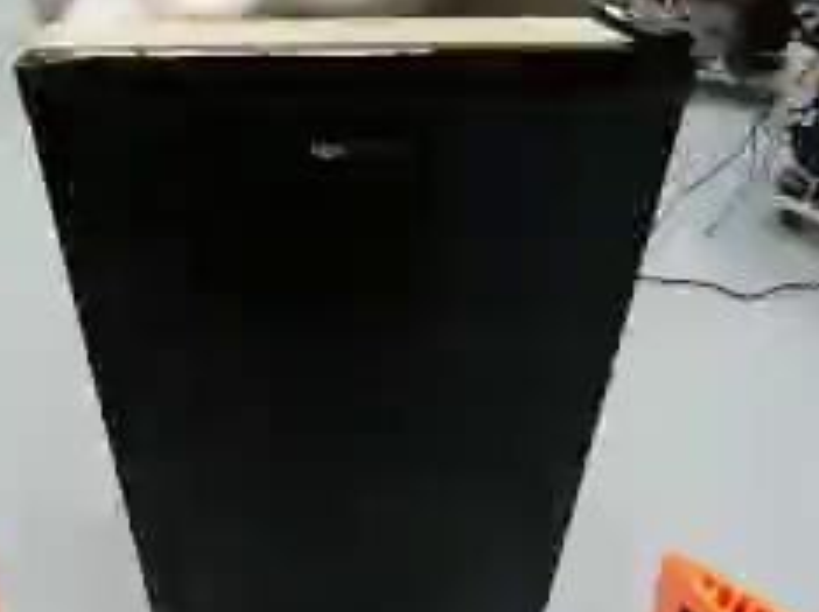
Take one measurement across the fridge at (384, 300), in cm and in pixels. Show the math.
Physical size ≈ 45.4 cm
Endpoints: (78, 314), (631, 290)
Apparent size = √((631 - 78)² + (314 - 290)²) = 554 px
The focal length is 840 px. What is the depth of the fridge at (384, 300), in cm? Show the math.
Depth = focal length · physical size / apparent size = 840 · 45.4 / 554 = 68.8 cm
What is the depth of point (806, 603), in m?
1.152
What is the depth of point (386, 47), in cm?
58.9
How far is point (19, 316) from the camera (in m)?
1.681
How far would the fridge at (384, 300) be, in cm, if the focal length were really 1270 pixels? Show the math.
Depth = focal length · physical size / apparent size = 1270 · 45.4 / 554 = 104.1 cm
